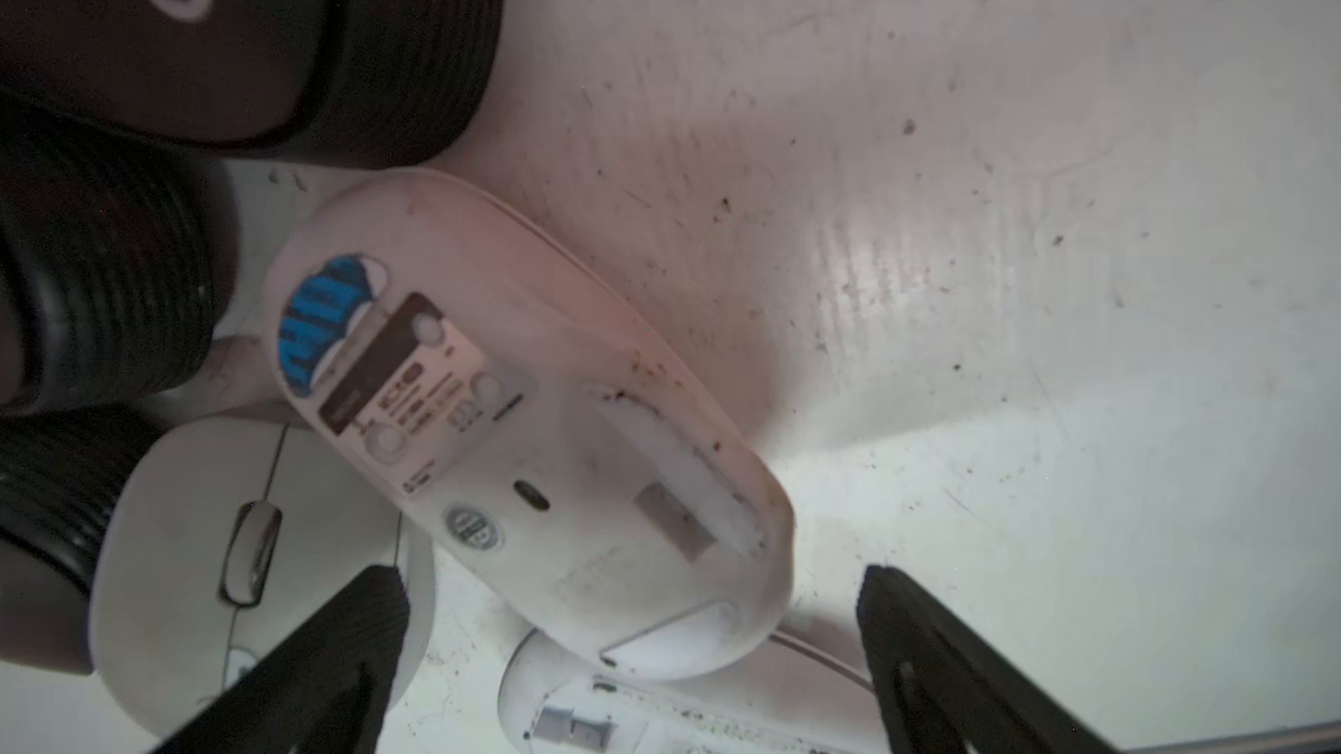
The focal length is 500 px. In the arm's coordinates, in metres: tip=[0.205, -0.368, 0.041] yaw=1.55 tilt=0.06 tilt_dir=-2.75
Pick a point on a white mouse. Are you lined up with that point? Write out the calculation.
White mouse: pixel (464, 360)
Where the gripper would land: (629, 596)
Offset right in the picture ≈ -0.025 m
Offset up in the picture ≈ 0.048 m
Picture right, in the arm's axes = (cos(yaw), sin(yaw)) = (cos(1.55), sin(1.55)) = (0.021, 1.000)
Picture up, in the arm's axes = (-sin(yaw), cos(yaw)) = (-1.000, 0.021)
Move = offset right × picture right + offset up × picture up = -0.025 × (0.021, 1.000) + 0.048 × (-1.000, 0.021) = (-0.049, -0.024) m
Goal = tip + move = (0.205, -0.368) + (-0.049, -0.024) = (0.156, -0.392) m
Distance to move = √((-0.049)² + (-0.024)²) = 0.055 m
Lined up (within 0.02 m)? 0.055 ≥ 0.02, so no
